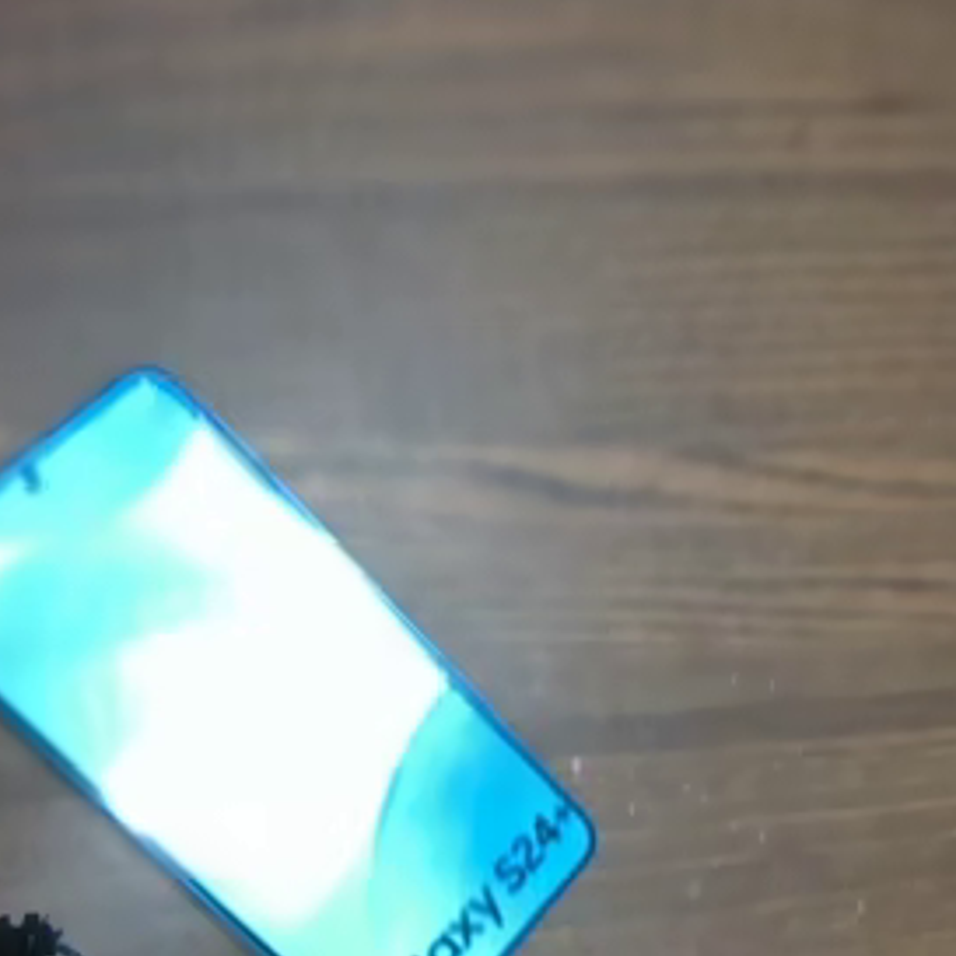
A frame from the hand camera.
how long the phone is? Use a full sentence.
The object referred to as the phone is roughly 15.6 centimeters long.
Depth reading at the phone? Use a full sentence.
In camera coordinates, the phone has a depth of 24.8 centimeters.
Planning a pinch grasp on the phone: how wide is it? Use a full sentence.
The real-world width of the phone is close to 7.6 centimeters.
